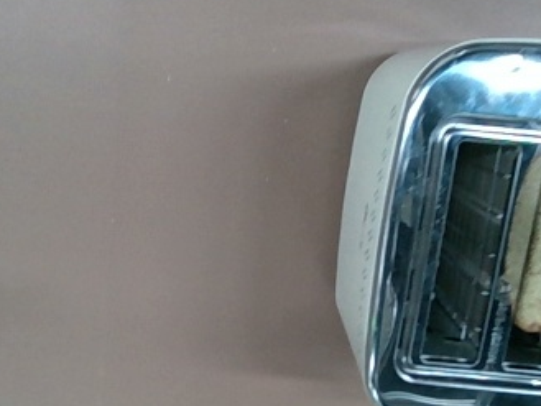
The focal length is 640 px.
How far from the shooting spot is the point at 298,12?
529mm

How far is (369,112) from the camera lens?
48.7cm

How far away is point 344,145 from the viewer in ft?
1.81

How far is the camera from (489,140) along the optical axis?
0.37m

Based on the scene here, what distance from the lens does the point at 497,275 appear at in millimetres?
399

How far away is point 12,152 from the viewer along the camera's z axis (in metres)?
0.55

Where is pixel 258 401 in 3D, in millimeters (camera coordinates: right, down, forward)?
(-11, 191, 600)

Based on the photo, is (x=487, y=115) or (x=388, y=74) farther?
(x=388, y=74)

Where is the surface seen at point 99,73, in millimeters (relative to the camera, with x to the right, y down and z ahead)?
(-144, -109, 533)

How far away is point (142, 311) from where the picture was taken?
0.58 metres

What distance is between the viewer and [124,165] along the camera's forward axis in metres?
0.55

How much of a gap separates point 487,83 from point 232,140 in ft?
0.78

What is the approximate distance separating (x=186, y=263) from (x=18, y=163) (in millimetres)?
172

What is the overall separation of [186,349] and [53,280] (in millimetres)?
139

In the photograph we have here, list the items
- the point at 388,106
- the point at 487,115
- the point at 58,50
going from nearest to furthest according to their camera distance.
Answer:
the point at 487,115, the point at 388,106, the point at 58,50

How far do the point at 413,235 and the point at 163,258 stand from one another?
260 millimetres

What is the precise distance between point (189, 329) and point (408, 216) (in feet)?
0.91

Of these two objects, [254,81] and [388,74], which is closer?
[388,74]

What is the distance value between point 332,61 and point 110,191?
220mm

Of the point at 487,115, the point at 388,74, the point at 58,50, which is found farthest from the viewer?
the point at 58,50

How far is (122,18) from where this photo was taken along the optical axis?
526 mm

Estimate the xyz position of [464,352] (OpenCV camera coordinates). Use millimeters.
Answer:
(124, 96, 411)

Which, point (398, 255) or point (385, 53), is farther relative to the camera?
point (385, 53)
